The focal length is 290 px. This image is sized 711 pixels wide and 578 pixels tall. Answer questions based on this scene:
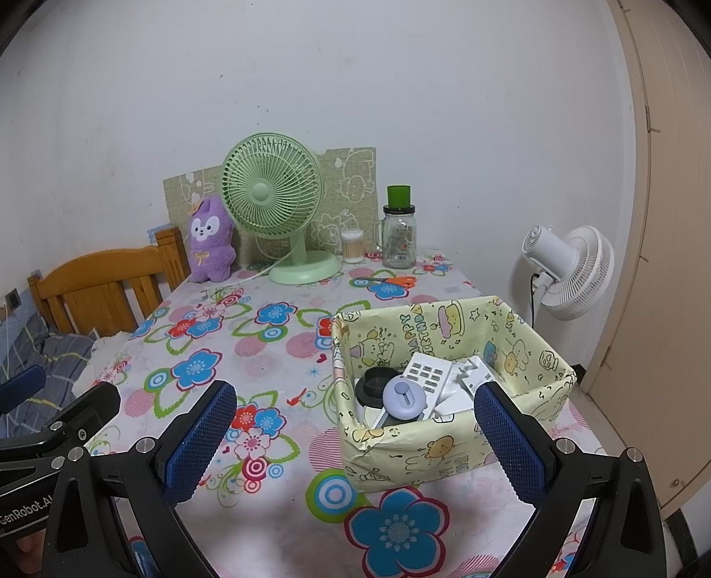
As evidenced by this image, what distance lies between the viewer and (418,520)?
0.175 m

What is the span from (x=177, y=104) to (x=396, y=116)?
59.7 cm

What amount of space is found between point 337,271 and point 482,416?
579 mm

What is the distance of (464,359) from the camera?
1.091 feet

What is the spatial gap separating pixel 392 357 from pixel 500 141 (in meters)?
0.711

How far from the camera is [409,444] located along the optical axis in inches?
6.26

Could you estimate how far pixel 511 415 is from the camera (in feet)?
0.260

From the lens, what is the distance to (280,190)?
1.605ft

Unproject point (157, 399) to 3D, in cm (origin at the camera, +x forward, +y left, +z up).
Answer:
(30.7, 27.5, -14.9)

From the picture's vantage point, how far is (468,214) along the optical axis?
753mm

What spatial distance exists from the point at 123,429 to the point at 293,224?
462mm

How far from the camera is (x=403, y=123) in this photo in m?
0.642

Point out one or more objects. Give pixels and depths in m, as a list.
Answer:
- round lilac gadget [404, 398]: 0.242 m
- green fan [273, 197]: 0.495 m
- desk [273, 355]: 0.393 m
- black round lid [373, 384]: 0.291 m
- white remote [427, 374]: 0.275 m
- purple plush [210, 243]: 0.637 m

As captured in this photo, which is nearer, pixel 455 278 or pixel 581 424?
pixel 581 424

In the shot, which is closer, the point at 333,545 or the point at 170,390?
the point at 333,545

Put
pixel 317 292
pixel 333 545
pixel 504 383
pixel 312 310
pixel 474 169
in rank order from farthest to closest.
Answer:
pixel 474 169 > pixel 317 292 > pixel 312 310 > pixel 504 383 > pixel 333 545

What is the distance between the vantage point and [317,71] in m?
0.567

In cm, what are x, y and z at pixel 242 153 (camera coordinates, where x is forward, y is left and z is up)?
(47.2, 21.2, 25.9)
